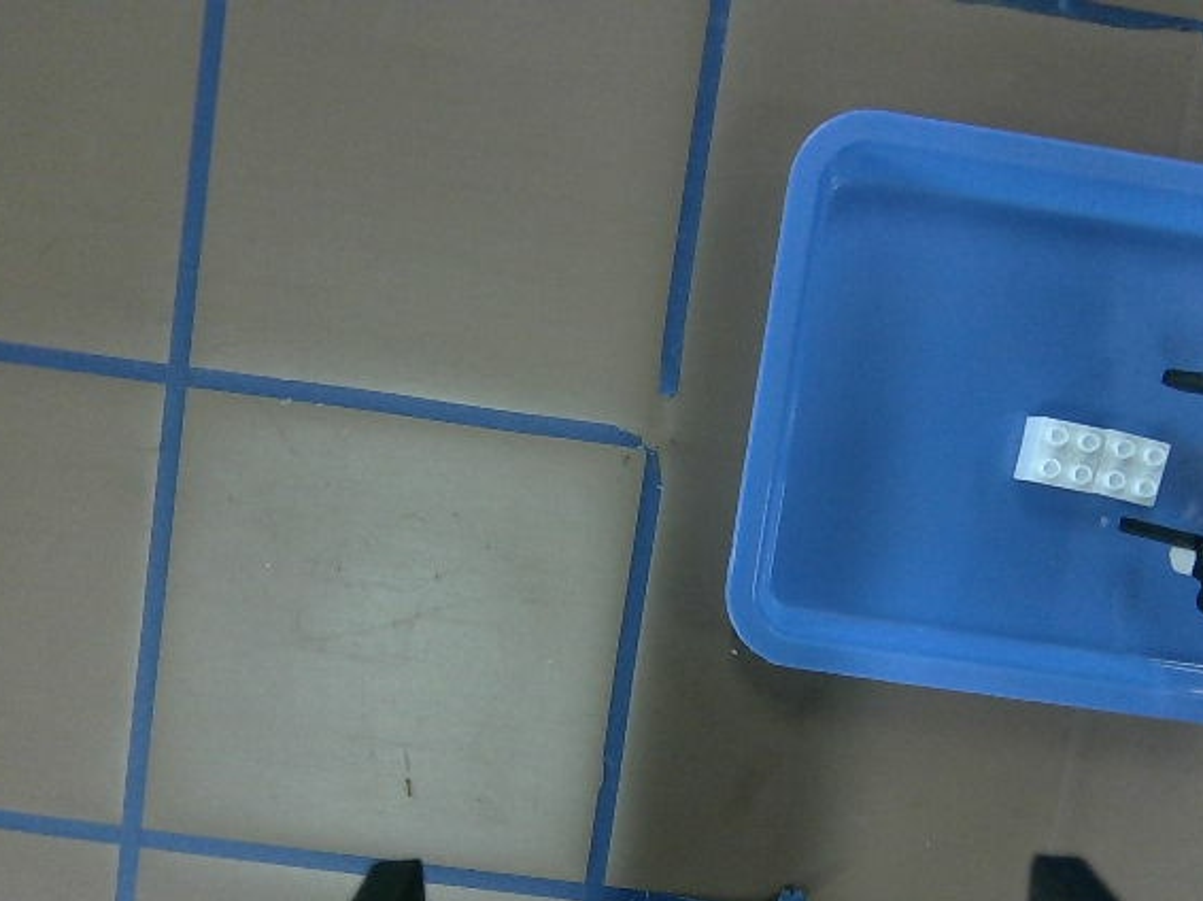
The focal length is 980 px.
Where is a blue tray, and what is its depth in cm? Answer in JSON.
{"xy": [974, 277], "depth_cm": 49.7}
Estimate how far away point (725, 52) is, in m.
0.487
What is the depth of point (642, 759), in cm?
51.7
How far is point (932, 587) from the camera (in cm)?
51.1
